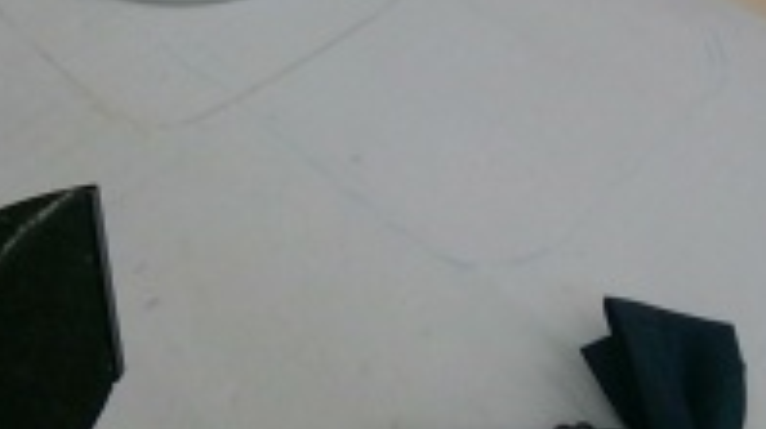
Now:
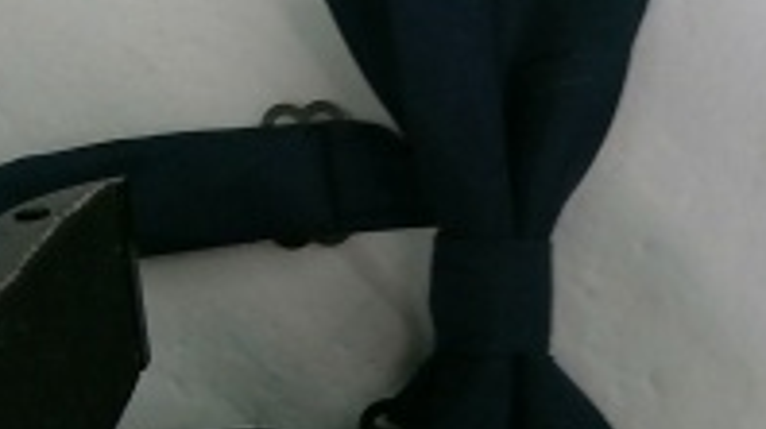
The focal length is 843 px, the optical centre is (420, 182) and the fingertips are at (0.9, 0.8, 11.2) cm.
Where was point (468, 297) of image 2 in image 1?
out of view
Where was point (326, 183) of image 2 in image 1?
out of view
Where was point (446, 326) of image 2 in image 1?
out of view
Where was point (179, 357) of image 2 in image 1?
out of view
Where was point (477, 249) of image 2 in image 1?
out of view
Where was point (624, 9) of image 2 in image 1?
[735, 372]
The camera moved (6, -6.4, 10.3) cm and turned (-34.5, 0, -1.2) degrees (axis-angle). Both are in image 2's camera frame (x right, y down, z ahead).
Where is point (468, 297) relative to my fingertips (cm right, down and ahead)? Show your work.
In image 1: out of view, so can't triangulate
Depth by eye ≈ 10.4 cm
Right of the camera = (x - centre x) * depth / focal length = (468 - 420) * 10.4 / 843 = 0.6 cm
Down from the camera = (y - centre y) * depth / focal length = (297 - 182) * 10.4 / 843 = 1.4 cm
From the fingertips = (right, down, depth) - fingertips = (0.6, 1.4, 10.4) - (0.9, 0.8, 11.2) = (-0.3, 0.6, -0.8) cm
Would closing now pinch that exact spot? yes
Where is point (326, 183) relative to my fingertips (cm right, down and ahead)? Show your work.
In image 1: out of view, so can't triangulate
Depth by eye ≈ 12.6 cm
Right of the camera = (x - centre x) * depth / focal length = (326 - 420) * 12.6 / 843 = -1.4 cm
Down from the camera = (y - centre y) * depth / focal length = (183 - 182) * 12.6 / 843 = 0.0 cm
From the fingertips = (right, down, depth) - fingertips = (-1.4, 0.0, 12.6) - (0.9, 0.8, 11.2) = (-2.3, -0.8, 1.4) cm
Would closing now pinch that exact spot? no
